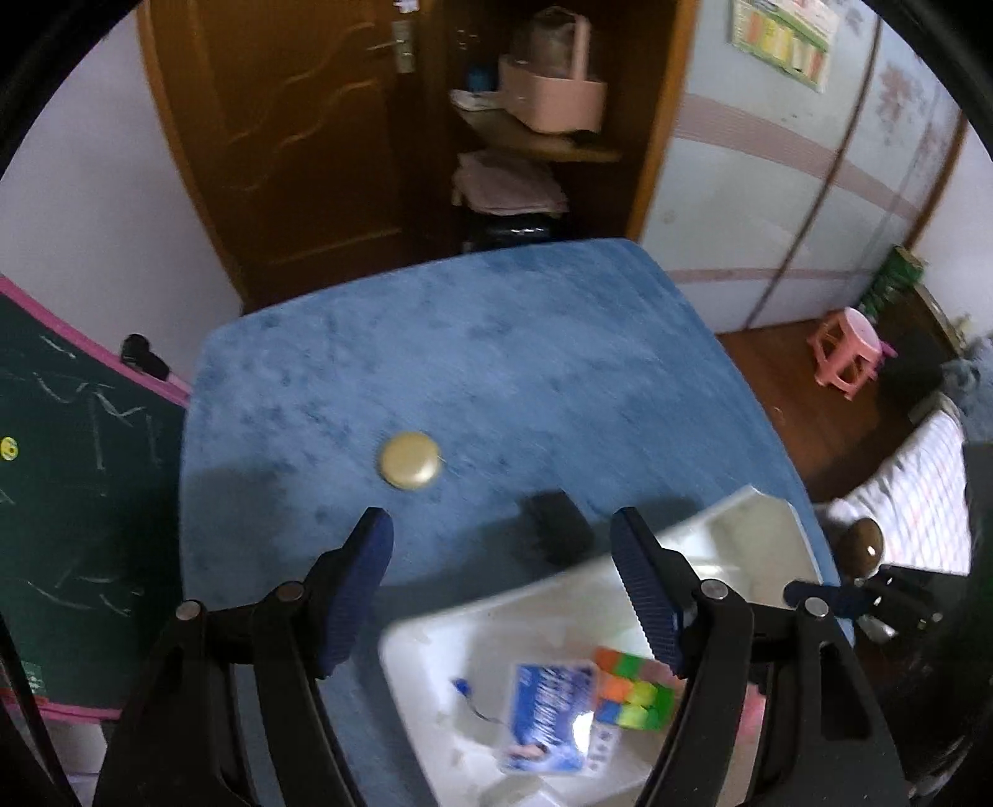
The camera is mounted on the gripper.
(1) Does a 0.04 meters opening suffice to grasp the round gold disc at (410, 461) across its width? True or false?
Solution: false
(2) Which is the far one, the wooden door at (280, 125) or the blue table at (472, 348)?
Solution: the wooden door
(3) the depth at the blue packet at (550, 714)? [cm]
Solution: 18.0 centimeters
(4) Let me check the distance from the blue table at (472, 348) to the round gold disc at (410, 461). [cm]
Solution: 14.1 centimeters
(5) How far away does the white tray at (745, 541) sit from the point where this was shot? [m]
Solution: 0.270 meters
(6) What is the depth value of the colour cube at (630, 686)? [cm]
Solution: 19.1 centimeters
